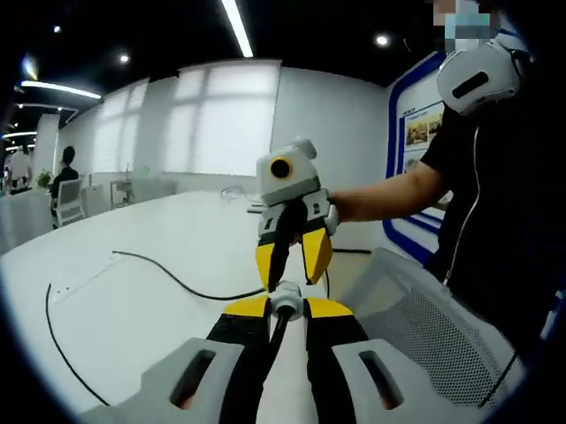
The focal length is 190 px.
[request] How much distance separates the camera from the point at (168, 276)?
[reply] Somewhere near 37.4 cm.
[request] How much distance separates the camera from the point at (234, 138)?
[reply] Somewhere near 239.8 cm.
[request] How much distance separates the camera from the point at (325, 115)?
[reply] Somewhere near 231.4 cm.
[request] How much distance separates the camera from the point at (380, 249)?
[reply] Somewhere near 30.8 cm.
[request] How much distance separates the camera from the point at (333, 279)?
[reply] Somewhere near 200.0 cm.
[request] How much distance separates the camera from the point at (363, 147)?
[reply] Somewhere near 238.8 cm.
